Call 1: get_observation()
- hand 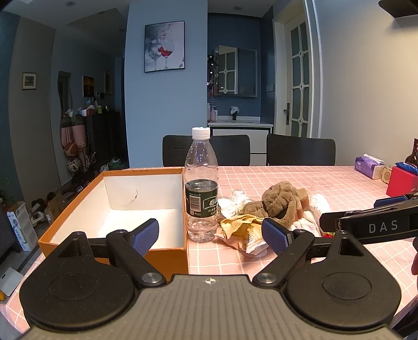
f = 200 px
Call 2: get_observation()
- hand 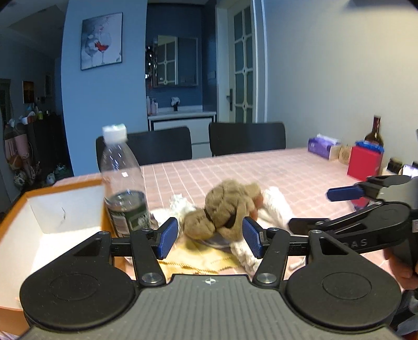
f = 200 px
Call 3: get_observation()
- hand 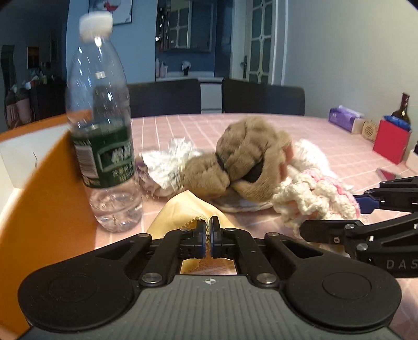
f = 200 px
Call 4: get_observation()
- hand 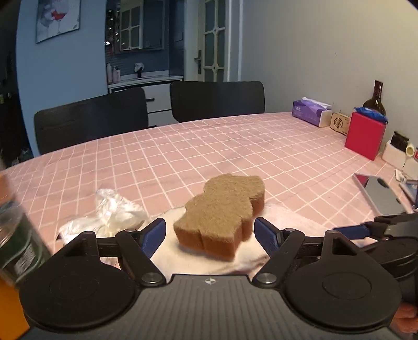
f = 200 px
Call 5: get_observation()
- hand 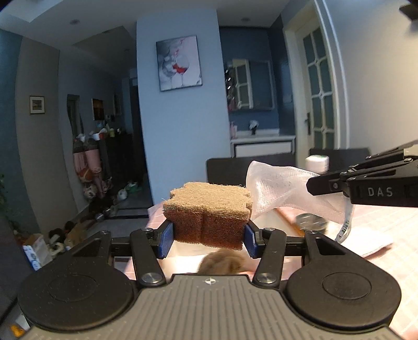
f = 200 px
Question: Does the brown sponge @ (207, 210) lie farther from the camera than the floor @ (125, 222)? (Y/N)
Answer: N

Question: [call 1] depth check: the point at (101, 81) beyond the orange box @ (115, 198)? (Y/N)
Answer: Y

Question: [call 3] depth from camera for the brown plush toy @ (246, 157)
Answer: 21.5 centimeters

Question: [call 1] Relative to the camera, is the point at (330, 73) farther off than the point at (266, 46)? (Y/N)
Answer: N

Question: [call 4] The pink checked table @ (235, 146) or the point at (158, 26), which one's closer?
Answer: the pink checked table @ (235, 146)

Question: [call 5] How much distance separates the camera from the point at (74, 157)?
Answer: 227.2 centimeters

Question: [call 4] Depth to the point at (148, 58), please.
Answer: 199.5 centimeters

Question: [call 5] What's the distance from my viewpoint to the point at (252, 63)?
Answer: 234.7 centimeters

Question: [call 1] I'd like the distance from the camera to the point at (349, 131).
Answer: 99.0 centimeters

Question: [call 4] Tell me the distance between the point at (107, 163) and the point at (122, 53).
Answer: 214.1 centimeters

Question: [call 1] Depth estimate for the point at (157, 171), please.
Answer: 47.2 centimeters

